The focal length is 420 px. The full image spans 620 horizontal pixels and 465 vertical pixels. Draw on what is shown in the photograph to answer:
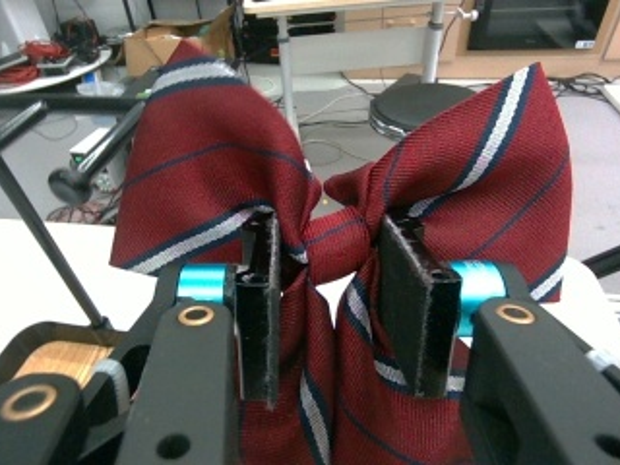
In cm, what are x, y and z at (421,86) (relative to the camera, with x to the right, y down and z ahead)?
(31.1, -41.1, 120.1)

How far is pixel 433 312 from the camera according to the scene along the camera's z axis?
2.77 inches

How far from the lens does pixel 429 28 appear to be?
159.8cm

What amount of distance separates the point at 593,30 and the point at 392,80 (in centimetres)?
95.2

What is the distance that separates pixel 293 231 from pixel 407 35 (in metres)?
1.78

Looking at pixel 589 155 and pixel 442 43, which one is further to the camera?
pixel 442 43

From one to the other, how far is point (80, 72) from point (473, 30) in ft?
7.13

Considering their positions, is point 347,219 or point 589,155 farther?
point 589,155

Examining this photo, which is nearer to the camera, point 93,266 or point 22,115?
point 22,115

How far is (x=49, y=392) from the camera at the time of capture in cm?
5.0

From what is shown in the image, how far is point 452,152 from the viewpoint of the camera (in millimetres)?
85

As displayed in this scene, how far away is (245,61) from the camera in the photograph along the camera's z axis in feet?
8.40

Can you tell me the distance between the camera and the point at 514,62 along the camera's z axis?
223.0 cm

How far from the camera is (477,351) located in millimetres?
67

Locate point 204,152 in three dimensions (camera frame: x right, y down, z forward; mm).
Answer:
(-24, -18, 93)

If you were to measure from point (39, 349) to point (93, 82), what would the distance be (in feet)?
8.35

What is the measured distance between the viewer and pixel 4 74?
2.24 m
